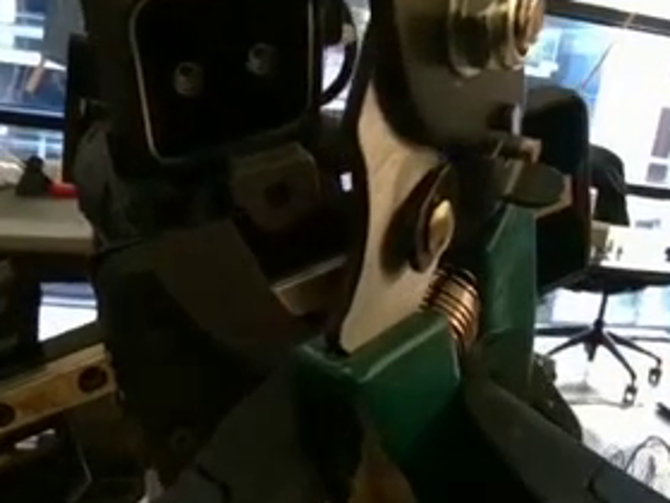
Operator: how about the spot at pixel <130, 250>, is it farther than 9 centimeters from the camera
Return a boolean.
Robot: True
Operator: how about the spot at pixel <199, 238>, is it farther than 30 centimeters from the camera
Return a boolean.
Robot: False
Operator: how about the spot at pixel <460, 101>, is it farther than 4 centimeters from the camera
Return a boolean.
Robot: True
